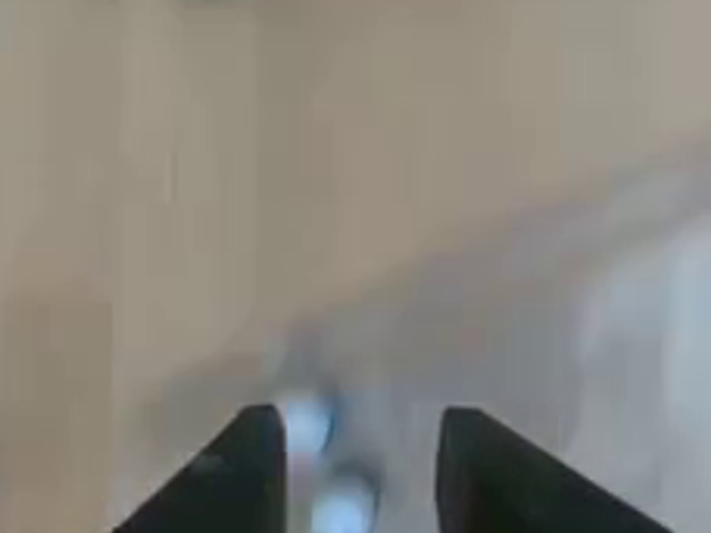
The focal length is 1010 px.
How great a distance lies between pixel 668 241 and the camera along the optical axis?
12.57 inches

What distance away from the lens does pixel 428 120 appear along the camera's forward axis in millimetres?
329

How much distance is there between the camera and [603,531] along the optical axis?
0.079 m

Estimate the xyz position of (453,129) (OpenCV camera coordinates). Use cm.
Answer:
(3.0, -4.4, 32.8)

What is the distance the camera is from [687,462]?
316 millimetres

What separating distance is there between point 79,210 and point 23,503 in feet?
0.343

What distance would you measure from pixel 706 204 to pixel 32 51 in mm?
228

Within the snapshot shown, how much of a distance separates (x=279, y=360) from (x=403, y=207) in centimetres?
6.4

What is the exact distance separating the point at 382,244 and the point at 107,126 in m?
0.103

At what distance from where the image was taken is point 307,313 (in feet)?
1.084

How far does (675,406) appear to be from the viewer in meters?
0.317

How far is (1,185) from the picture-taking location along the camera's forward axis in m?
0.344

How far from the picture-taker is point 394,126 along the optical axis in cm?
33.0

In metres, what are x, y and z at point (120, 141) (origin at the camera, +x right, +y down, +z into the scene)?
(-0.081, -0.043, 0.339)

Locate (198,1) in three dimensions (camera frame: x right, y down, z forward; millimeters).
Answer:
(-54, -89, 338)

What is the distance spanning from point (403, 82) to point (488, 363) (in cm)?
9.4

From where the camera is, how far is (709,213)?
0.319 meters
